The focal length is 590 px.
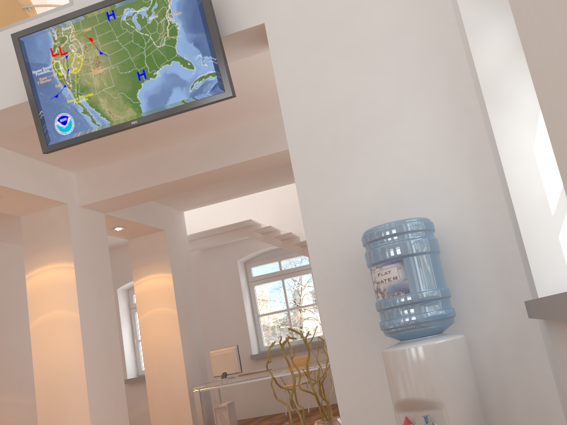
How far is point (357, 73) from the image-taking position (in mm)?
3513

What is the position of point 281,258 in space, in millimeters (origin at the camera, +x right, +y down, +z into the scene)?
(-33, 807, 10539)

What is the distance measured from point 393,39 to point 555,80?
2232mm

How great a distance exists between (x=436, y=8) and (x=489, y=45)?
574 millimetres

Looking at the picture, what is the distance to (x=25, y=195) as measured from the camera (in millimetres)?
6152

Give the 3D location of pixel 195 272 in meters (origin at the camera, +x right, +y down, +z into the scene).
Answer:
(-1.57, 1.07, 10.64)

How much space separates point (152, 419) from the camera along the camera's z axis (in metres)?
8.36

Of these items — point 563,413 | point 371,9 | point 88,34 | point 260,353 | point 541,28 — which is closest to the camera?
point 541,28

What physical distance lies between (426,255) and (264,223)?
7.61 m

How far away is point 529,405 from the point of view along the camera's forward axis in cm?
295

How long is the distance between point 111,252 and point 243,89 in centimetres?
660

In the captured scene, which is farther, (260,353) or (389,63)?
(260,353)

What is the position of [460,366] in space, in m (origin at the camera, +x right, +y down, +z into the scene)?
(0.82, 0.71, 2.71)

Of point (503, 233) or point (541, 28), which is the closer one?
point (541, 28)

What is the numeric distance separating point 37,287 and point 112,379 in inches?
51.9

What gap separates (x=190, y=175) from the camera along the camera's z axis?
651 cm

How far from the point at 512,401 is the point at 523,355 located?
23cm

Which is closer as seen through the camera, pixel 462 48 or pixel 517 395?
pixel 517 395

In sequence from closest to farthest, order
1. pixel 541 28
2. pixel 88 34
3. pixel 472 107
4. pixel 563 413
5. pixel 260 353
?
pixel 541 28 < pixel 563 413 < pixel 472 107 < pixel 88 34 < pixel 260 353

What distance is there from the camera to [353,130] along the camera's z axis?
11.4 ft

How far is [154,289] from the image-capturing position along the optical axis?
8684mm

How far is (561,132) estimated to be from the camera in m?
1.44

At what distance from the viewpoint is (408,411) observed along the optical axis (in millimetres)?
2781
